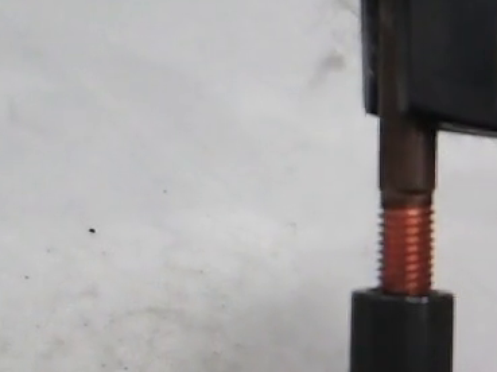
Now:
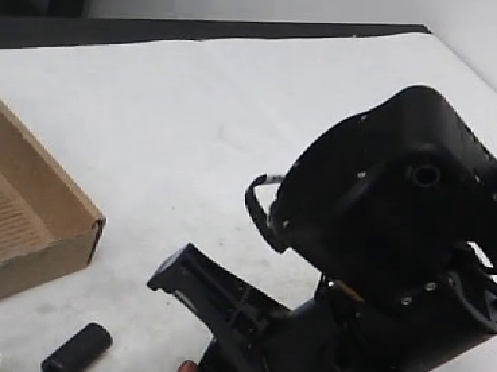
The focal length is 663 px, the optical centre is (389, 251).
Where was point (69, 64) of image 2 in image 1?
out of view
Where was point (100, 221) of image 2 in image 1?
out of view
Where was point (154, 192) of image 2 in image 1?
out of view
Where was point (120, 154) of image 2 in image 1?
out of view
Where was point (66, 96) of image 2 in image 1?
out of view
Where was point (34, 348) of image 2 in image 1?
out of view
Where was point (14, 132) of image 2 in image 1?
out of view
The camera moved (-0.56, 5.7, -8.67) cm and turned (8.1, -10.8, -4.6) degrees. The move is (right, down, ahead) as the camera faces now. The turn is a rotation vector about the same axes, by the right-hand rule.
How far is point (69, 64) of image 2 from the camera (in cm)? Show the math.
Match in image 1: out of view, so can't triangulate
Depth ~ 53.4 cm
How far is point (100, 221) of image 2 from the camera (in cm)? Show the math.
Match in image 1: out of view, so can't triangulate
Depth ~ 39.0 cm
